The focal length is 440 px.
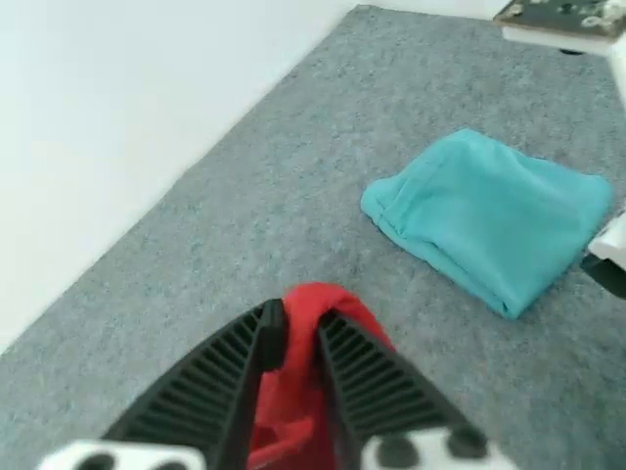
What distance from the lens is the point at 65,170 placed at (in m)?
0.452

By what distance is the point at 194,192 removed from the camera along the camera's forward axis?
0.524 meters

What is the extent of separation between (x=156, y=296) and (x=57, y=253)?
0.126 metres

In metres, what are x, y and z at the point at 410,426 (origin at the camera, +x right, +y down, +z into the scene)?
(0.018, 0.035, 0.081)

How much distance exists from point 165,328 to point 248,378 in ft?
1.126

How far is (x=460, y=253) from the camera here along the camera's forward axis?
0.363 metres

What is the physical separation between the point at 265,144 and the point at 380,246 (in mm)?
215

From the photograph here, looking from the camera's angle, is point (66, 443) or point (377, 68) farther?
point (377, 68)

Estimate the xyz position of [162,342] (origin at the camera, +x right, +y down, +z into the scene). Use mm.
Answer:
(-137, 98, 409)

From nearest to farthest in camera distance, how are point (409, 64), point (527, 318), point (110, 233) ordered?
point (527, 318)
point (110, 233)
point (409, 64)

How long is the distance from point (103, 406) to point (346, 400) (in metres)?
0.366

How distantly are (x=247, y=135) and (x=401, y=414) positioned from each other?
0.512 metres

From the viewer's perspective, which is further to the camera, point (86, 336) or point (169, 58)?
point (169, 58)

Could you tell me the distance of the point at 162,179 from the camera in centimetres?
53.7

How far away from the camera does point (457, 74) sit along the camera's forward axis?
0.534 m

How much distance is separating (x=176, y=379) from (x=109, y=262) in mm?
438

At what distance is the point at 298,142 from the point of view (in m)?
0.531

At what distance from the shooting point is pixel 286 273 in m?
0.422

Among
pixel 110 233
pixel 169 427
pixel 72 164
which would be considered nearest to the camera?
pixel 169 427

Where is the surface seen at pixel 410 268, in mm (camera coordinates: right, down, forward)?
(88, 29, 393)

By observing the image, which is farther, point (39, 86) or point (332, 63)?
point (332, 63)

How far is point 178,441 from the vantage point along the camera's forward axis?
7.9cm

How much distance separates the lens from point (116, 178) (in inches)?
19.51
